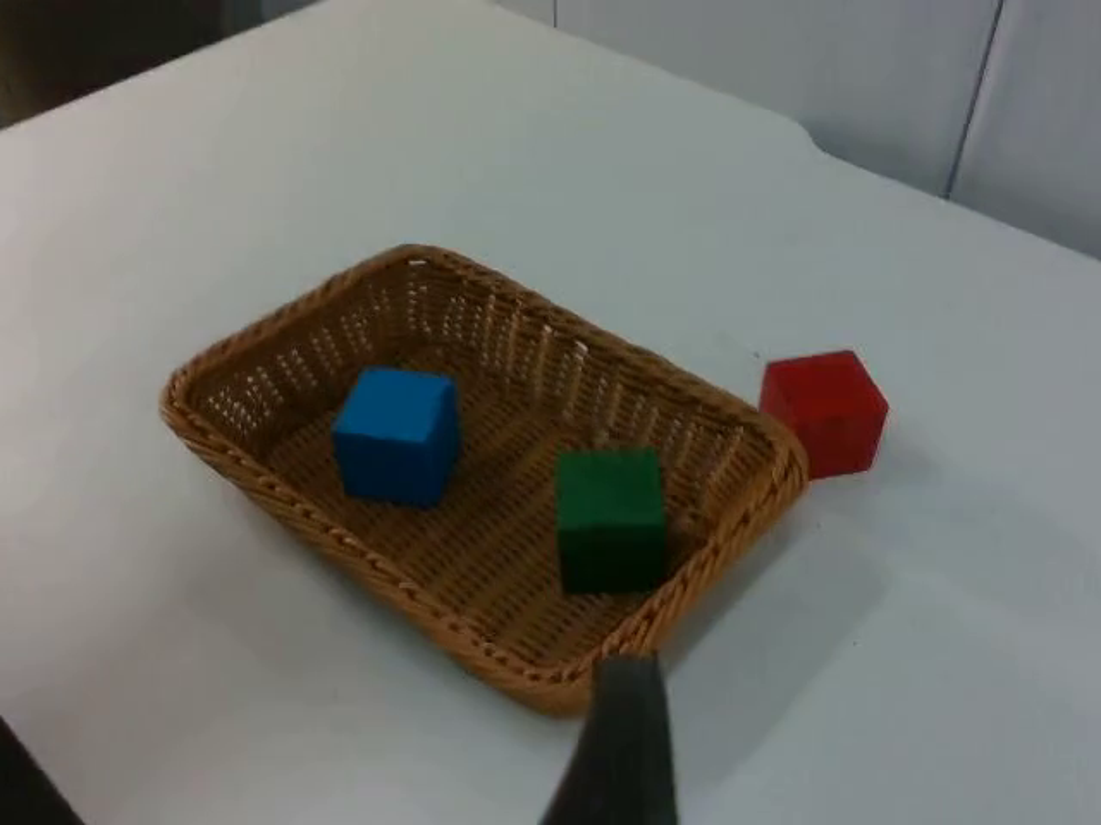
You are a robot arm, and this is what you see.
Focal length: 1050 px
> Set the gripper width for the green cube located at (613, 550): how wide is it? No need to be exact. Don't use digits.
Five centimetres.
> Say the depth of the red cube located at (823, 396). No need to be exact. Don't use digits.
Fifty-five centimetres.
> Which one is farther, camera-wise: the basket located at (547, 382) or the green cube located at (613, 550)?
The basket.
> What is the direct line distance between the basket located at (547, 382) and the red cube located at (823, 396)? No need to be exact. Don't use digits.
Fifteen centimetres.
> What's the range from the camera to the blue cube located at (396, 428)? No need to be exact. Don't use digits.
Fifty-two centimetres.
